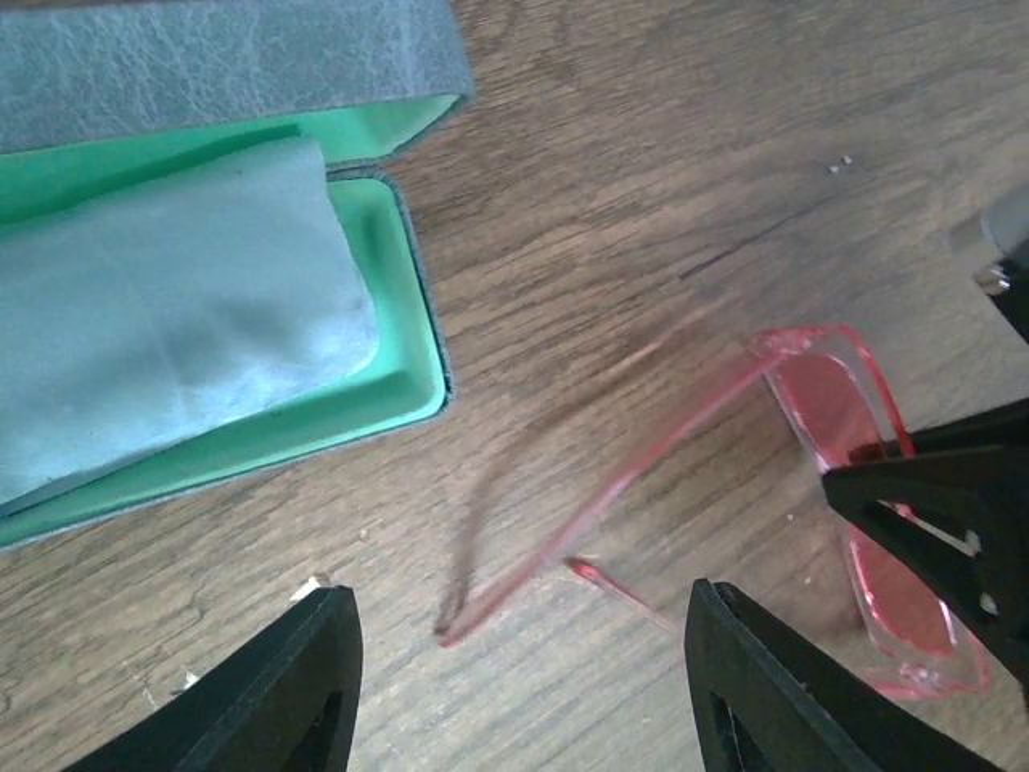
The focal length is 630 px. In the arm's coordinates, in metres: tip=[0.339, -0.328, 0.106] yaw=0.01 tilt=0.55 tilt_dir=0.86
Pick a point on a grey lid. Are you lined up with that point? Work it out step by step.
Grey lid: pixel (137, 68)
Going straight down, the gripper lands at: (401, 503)
Error right in the image: about -0.051 m
Error up in the image: about 0.079 m
Image right, in the arm's axes = (cos(yaw), sin(yaw)) = (cos(0.01), sin(0.01)) = (1.000, 0.010)
Image up, in the arm's axes = (-sin(yaw), cos(yaw)) = (-0.010, 1.000)
Move = error right * image right + error up * image up = -0.051 * (1.000, 0.010) + 0.079 * (-0.010, 1.000) = (-0.052, 0.078) m
Goal = tip + move = (0.339, -0.328) + (-0.052, 0.078) = (0.287, -0.250) m
Distance to move = sqrt((-0.052)^2 + 0.078^2) = 0.094 m
Lined up (within 0.02 m)? 0.094 >= 0.02, so no
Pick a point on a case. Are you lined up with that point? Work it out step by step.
Case: pixel (119, 95)
Going straight down, the gripper lands at: (401, 503)
Error right in the image: about -0.053 m
Error up in the image: about 0.075 m
Image right, in the arm's axes = (cos(yaw), sin(yaw)) = (cos(0.01), sin(0.01)) = (1.000, 0.010)
Image up, in the arm's axes = (-sin(yaw), cos(yaw)) = (-0.010, 1.000)
Move = error right * image right + error up * image up = -0.053 * (1.000, 0.010) + 0.075 * (-0.010, 1.000) = (-0.054, 0.074) m
Goal = tip + move = (0.339, -0.328) + (-0.054, 0.074) = (0.285, -0.254) m
Distance to move = sqrt((-0.054)^2 + 0.074^2) = 0.092 m
Lined up (within 0.02 m)? 0.092 >= 0.02, so no
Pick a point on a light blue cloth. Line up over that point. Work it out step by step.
Light blue cloth: pixel (180, 304)
Going straight down, the gripper lands at: (401, 503)
Error right in the image: about -0.056 m
Error up in the image: about 0.056 m
Image right, in the arm's axes = (cos(yaw), sin(yaw)) = (cos(0.01), sin(0.01)) = (1.000, 0.010)
Image up, in the arm's axes = (-sin(yaw), cos(yaw)) = (-0.010, 1.000)
Move = error right * image right + error up * image up = -0.056 * (1.000, 0.010) + 0.056 * (-0.010, 1.000) = (-0.057, 0.055) m
Goal = tip + move = (0.339, -0.328) + (-0.057, 0.055) = (0.282, -0.273) m
Distance to move = sqrt((-0.057)^2 + 0.055^2) = 0.079 m
Lined up before moving (within 0.02 m)? 0.079 >= 0.02, so no
